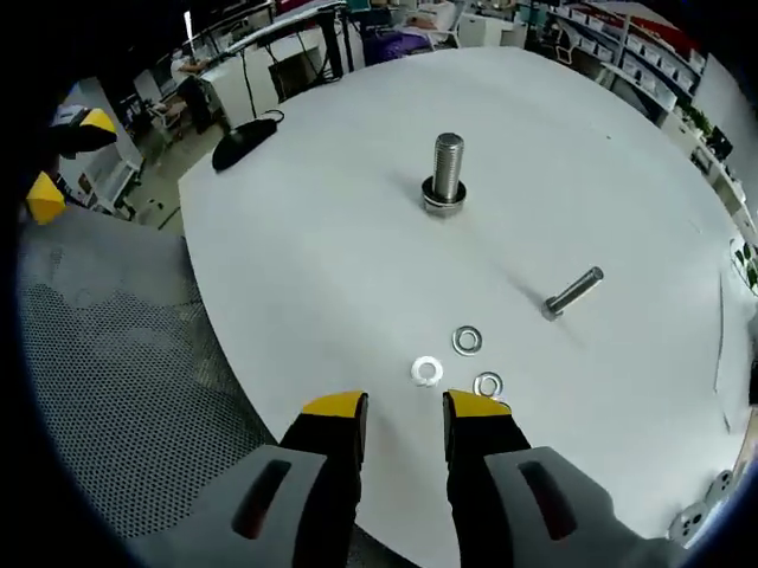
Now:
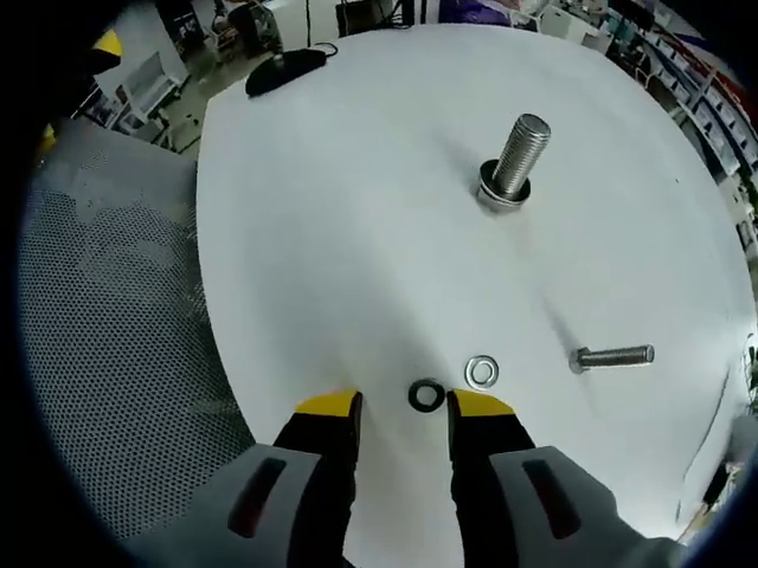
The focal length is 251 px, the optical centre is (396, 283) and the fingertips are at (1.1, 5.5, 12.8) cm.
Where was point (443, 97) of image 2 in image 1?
[380, 135]
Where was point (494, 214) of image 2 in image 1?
[442, 218]
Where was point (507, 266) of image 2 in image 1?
[463, 254]
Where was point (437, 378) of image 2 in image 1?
[430, 355]
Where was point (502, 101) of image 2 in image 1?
[431, 124]
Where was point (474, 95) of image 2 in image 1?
[405, 126]
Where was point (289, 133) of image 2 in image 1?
[261, 198]
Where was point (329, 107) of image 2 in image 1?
[289, 168]
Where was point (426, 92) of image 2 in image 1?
[365, 135]
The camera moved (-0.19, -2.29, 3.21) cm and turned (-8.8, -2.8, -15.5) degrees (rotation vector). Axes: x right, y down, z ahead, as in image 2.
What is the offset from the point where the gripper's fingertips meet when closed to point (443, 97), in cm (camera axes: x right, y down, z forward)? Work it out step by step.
In image 1: (380, 135)
Lens distortion: too large to triangulate
Depth ≈ 18.7 cm
Right of the camera ≈ 4.5 cm
Down from the camera ≈ -17.7 cm
Offset = (right, down, depth) - fingertips = (4.5, -17.7, 18.7) - (1.1, 5.5, 12.8) = (3.4, -23.2, 5.9) cm
Is that point where the fingertips would close? no
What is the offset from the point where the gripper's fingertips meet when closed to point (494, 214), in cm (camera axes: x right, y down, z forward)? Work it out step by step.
In image 1: (442, 218)
Lens distortion: too large to triangulate
Depth ≈ 15.0 cm
Right of the camera ≈ 6.4 cm
Down from the camera ≈ -4.5 cm
Offset = (right, down, depth) - fingertips = (6.4, -4.5, 15.0) - (1.1, 5.5, 12.8) = (5.3, -10.0, 2.2) cm
Is that point where the fingertips would close? no
